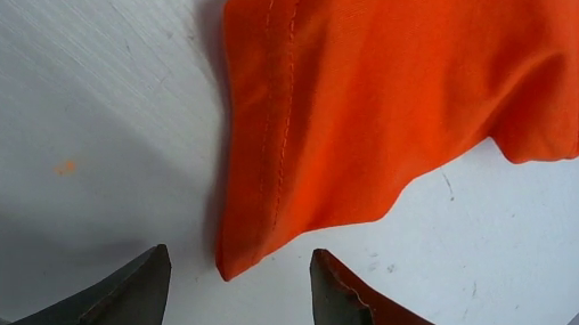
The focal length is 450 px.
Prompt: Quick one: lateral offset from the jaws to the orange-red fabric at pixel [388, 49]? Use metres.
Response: Right: 0.050 m

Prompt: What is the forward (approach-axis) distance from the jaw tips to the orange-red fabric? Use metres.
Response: 0.056 m

